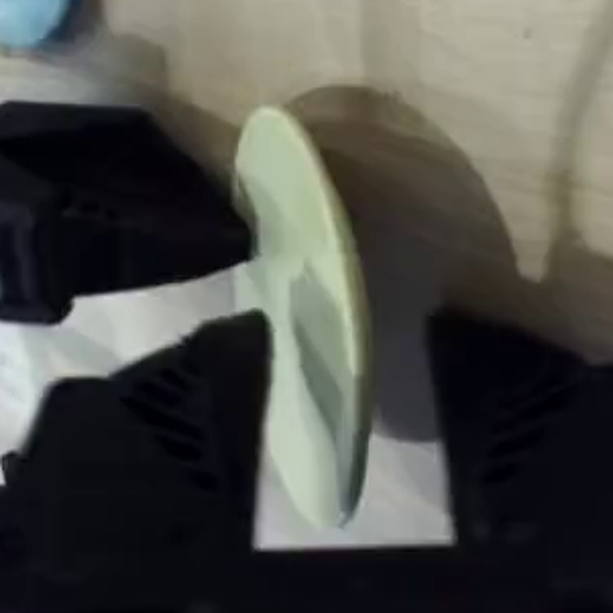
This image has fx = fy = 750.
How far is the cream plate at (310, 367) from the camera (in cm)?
18.6
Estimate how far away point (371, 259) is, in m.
0.216
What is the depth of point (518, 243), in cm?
18.0
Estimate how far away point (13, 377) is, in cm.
47.7
